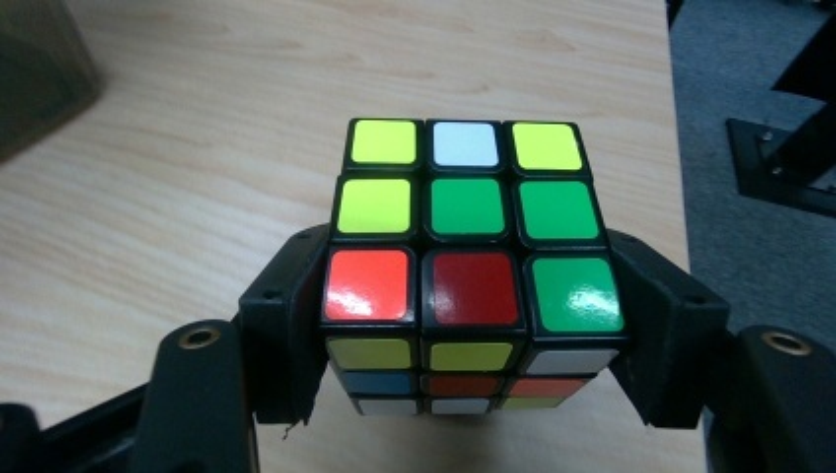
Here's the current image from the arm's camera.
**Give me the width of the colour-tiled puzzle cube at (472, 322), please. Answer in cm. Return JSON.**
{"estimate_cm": 4.9}

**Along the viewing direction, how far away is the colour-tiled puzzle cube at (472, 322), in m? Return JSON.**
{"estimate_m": 0.068}

